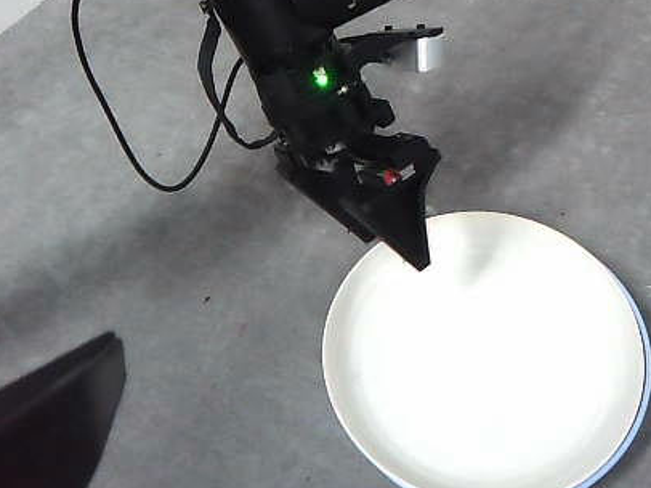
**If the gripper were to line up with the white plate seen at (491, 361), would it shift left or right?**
Right for the white plate seen at (491, 361).

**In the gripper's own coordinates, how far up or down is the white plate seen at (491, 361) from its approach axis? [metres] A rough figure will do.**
It's 0.22 m down in the gripper's frame.

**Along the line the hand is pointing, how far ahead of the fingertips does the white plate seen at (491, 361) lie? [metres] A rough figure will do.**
The white plate seen at (491, 361): 0.30 m.

